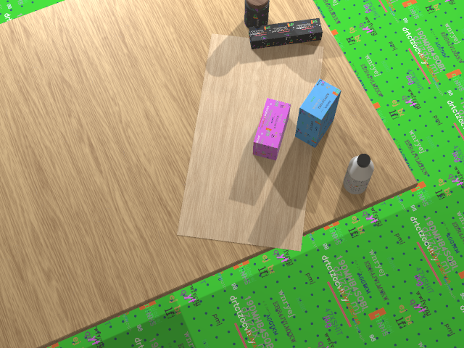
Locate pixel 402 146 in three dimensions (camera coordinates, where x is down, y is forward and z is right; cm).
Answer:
(-9.7, 292.4, 60.9)

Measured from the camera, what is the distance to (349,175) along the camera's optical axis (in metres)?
1.934

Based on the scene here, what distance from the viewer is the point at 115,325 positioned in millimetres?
2684

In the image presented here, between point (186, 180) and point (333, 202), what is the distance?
362 millimetres

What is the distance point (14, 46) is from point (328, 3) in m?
1.406

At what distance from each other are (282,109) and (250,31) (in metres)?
0.259

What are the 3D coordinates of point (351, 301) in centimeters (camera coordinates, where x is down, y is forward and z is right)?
(42.4, 271.2, 39.7)

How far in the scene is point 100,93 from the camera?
6.919ft

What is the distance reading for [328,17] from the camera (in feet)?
10.267

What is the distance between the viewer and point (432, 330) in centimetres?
267.5

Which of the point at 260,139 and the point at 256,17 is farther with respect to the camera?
the point at 256,17

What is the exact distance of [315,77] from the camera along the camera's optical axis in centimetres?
212.4

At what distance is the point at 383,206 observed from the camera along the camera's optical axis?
9.310 ft

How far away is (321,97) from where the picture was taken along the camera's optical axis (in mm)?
1923

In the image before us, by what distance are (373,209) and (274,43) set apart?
910 millimetres
